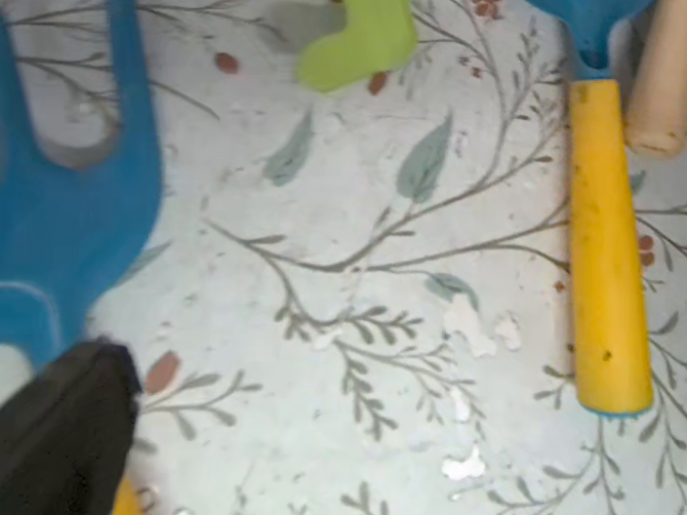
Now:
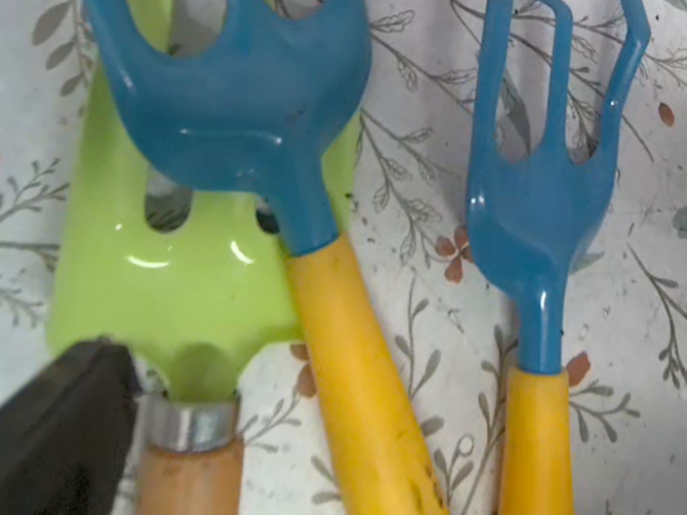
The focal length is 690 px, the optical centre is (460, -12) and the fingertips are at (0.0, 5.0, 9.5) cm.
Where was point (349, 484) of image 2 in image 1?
out of view
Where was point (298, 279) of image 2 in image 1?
out of view
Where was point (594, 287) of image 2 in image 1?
[166, 281]
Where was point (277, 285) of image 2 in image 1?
out of view
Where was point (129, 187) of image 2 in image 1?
out of view
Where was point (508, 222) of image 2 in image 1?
out of view
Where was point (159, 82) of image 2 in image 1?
out of view
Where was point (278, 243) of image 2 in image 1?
out of view
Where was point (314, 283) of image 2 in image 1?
out of view
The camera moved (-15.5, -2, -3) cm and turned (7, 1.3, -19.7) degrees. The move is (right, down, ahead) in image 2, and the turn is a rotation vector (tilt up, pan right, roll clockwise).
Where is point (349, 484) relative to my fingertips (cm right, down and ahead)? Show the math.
Same point in image 1: out of view, so can't triangulate
Depth ~ 16.1 cm
Right of the camera ~ -2.6 cm
Down from the camera ~ 10.9 cm
Offset = (right, down, depth) - fingertips = (-2.6, 10.9, 16.1) - (0.0, 5.0, 9.5) = (-2.6, 5.9, 6.6) cm
Between the fingers? no
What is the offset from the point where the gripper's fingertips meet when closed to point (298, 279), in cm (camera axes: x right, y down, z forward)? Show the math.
Same point in image 1: out of view, so can't triangulate
Depth ~ 16.4 cm
Right of the camera ~ -3.8 cm
Down from the camera ~ 6.5 cm
Offset = (right, down, depth) - fingertips = (-3.8, 6.5, 16.4) - (0.0, 5.0, 9.5) = (-3.8, 1.5, 6.9) cm
Between the fingers? no
